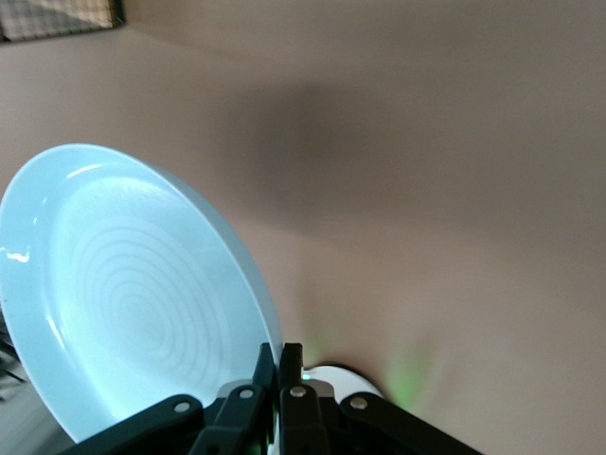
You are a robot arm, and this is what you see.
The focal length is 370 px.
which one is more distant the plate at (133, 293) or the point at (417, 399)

the point at (417, 399)

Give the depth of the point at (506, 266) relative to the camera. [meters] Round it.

approx. 0.40 m

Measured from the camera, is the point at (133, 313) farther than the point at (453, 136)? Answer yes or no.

no

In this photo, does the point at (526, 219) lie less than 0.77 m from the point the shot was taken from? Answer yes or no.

yes

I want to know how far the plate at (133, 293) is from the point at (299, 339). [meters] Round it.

approx. 0.50 m

